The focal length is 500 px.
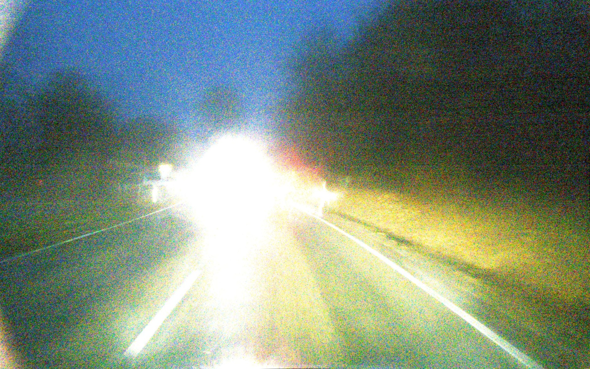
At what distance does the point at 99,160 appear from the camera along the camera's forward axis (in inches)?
1628

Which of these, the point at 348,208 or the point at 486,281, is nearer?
the point at 486,281

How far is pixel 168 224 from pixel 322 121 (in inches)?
1258

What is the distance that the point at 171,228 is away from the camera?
51.8 ft

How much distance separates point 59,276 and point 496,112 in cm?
1509

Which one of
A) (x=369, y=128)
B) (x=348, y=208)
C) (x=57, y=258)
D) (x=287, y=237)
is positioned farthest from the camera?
(x=369, y=128)

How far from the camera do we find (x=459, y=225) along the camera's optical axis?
1224 cm

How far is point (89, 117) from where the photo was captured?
1234 inches

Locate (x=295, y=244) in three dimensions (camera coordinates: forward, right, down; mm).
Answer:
(11905, -102, 1451)

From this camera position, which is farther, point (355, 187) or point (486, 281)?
point (355, 187)

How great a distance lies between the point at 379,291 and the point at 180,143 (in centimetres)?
4865

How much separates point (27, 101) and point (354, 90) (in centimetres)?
2088

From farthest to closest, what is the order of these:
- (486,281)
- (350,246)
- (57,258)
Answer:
1. (350,246)
2. (57,258)
3. (486,281)

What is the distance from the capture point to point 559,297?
262 inches

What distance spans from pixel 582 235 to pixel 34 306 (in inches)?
311

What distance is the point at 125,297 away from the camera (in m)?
6.41

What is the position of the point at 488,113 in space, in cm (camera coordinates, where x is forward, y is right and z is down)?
(1767, 673, -233)

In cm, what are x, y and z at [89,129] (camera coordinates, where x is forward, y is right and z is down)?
(3000, -1272, -301)

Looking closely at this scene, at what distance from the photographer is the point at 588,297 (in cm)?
637

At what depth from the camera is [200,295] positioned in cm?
684

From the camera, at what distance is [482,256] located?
9705 mm

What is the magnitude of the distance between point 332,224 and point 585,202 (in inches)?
396
